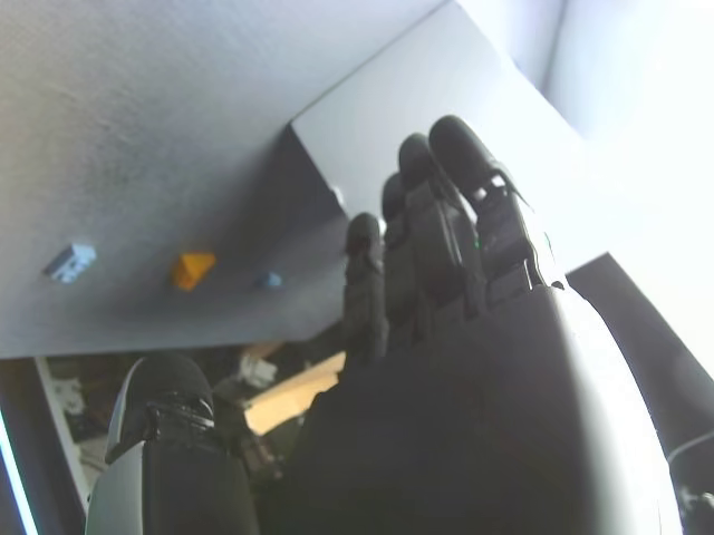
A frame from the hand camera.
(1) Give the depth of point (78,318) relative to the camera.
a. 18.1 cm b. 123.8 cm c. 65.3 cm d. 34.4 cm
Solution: d.
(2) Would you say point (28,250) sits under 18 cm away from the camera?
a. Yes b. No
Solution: b.
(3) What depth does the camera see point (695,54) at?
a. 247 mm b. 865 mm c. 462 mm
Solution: a.
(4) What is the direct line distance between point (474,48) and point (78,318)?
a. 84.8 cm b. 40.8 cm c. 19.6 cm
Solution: b.
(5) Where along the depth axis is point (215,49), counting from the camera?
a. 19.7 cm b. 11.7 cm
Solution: a.
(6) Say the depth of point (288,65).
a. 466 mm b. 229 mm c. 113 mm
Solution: b.
